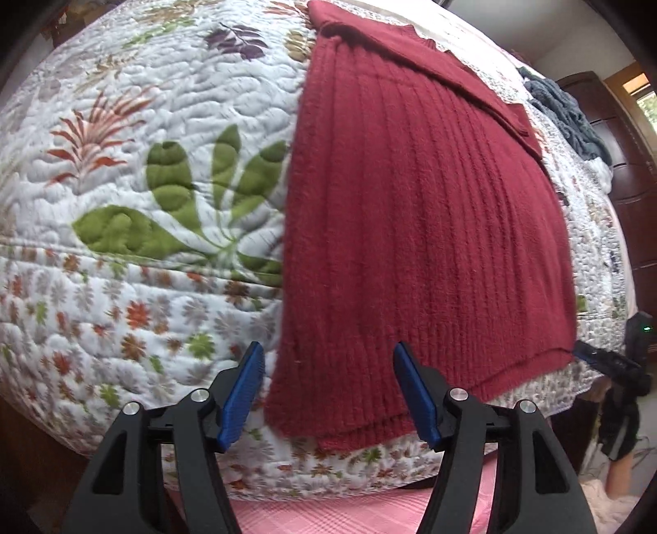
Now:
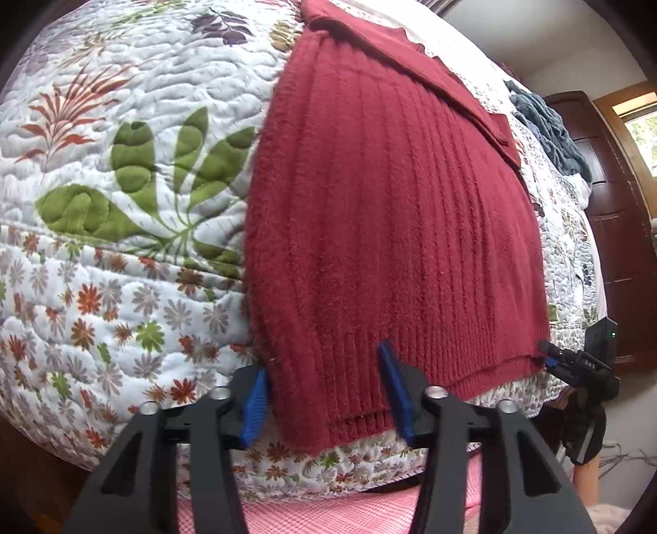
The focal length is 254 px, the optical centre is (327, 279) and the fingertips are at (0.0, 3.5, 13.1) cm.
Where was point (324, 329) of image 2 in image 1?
[367, 331]
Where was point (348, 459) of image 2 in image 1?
[389, 454]
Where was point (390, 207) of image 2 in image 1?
[422, 209]
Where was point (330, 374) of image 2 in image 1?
[373, 374]
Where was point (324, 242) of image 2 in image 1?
[363, 248]
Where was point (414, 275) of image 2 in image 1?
[448, 274]
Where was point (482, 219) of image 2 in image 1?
[509, 213]
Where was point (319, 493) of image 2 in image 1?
[360, 489]
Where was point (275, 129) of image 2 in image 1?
[305, 143]
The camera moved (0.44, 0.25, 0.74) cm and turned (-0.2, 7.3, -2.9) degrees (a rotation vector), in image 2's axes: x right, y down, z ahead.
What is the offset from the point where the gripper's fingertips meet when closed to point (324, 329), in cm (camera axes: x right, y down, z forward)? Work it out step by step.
Same point in image 1: (367, 331)
Lens distortion: small
Without the rotation = (367, 331) rotated by (0.2, -7.3, 2.9) degrees = (332, 331)
Parallax in x = 332 - 324 = 8 px, too small to triangulate
Depth: about 13.1 cm
Right of the camera = (x - centre x) * depth / focal length = (324 - 327) * 13.1 / 254 = -0.2 cm
Down from the camera = (y - centre y) * depth / focal length = (329 - 279) * 13.1 / 254 = 2.6 cm
From the fingertips = (right, down, depth) - fingertips = (-0.2, 2.6, 13.1) - (0.0, 3.5, 13.1) = (-0.2, -0.9, 0.0) cm
Between the fingers? yes
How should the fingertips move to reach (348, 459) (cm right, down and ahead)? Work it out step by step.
Same point in image 1: (389, 454)
Lens distortion: too large to triangulate
Depth: about 12.6 cm
Right of the camera: about 1.2 cm
Down from the camera: about 10.9 cm
From the fingertips = (right, down, depth) - fingertips = (1.2, 10.9, 12.6) - (0.0, 3.5, 13.1) = (1.2, 7.4, -0.5) cm
Between the fingers? no
